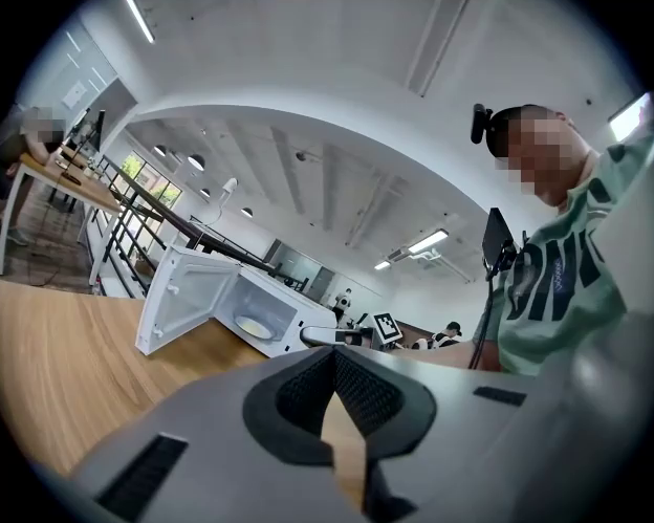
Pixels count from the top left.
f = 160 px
Of the plate located at <254, 328> and the spot at pixel <431, 281>, the one with the larger depth is the spot at pixel <431, 281>.
The spot at pixel <217, 361> sits thirty-five centimetres from the camera.
The distance from the camera to the spot at pixel <428, 278> is four hundred fifty-six centimetres.
The spot at pixel <208, 367> lies at roughly thirty centimetres from the camera.
The scene depth at the spot at pixel <236, 332> is fifty-one centimetres.
The estimated depth of the spot at pixel <398, 218> from the camera is three hundred fifty-nine centimetres.
The spot at pixel <379, 292> appears at a camera distance of five hundred seventy-one centimetres.
